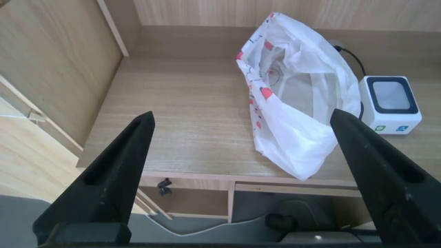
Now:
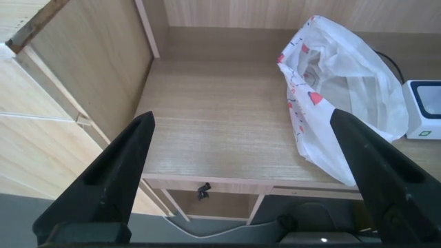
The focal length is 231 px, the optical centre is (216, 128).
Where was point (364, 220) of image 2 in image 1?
[343, 217]
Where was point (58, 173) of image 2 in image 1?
[29, 171]
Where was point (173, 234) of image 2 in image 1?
[157, 233]
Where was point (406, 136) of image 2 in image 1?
hidden
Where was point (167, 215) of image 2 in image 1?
[148, 213]
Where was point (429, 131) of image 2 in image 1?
[384, 126]
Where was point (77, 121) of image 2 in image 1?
[29, 117]
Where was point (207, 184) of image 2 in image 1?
[167, 179]
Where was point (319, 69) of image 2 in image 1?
[284, 66]
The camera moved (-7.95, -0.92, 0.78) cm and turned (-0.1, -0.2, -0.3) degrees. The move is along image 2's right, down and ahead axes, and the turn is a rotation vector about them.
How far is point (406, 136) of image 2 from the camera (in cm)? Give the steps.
Match in image 1: hidden, so can't triangulate
Depth by eye ≈ 46.7 cm
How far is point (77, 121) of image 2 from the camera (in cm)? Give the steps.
Match in image 1: (29, 117)
Lens distortion: small
With the camera's turn undone = (29, 117) rotated by (0.1, 0.2, 0.3) degrees = (30, 116)
Disparity in x = 30 - 77 = -47 px
Pixels from centre = 30 - 216 = -186 px
Depth = (focal length · move right - pixels from centre · move ahead) / disparity = (231 · (-7.95) - (-186) · 0.78) / (-47) = (-1836.45 - (-145.08)) / (-47) = -1691.37 / (-47) = 36.0 cm
